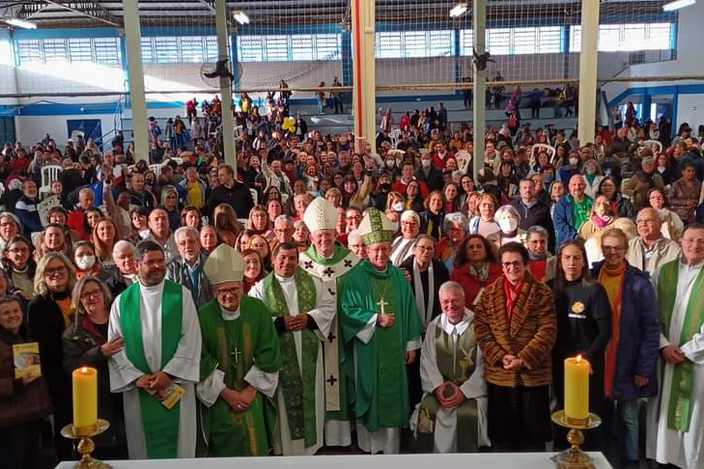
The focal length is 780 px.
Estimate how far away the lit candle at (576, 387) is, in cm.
211.3
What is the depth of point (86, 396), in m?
2.123
